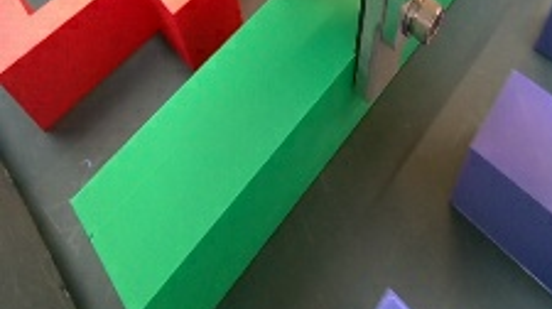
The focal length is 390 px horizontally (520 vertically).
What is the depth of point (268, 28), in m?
0.133
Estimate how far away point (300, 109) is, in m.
0.118
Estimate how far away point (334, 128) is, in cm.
14.2
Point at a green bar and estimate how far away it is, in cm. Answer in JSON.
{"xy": [175, 217], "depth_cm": 10.5}
